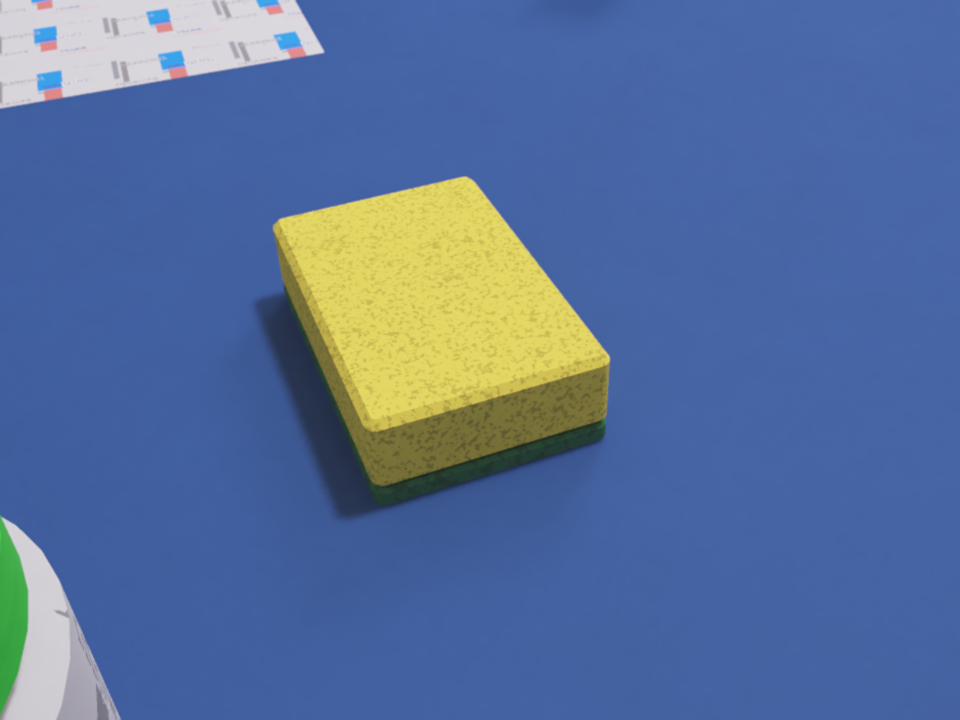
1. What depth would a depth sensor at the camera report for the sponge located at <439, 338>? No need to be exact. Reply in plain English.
The range from the camera to the sponge located at <439, 338> is 27 cm.
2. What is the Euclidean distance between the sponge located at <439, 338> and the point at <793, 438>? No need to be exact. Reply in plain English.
The sponge located at <439, 338> and the point at <793, 438> are 10 cm apart.
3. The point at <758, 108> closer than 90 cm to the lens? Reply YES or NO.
YES
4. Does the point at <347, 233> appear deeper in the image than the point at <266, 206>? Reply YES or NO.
NO
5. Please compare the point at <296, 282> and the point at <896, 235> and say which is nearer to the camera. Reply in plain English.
The point at <296, 282> and the point at <896, 235> differ in depth, and the closer of them is the point at <296, 282>.
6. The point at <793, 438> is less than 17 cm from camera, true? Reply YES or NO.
NO
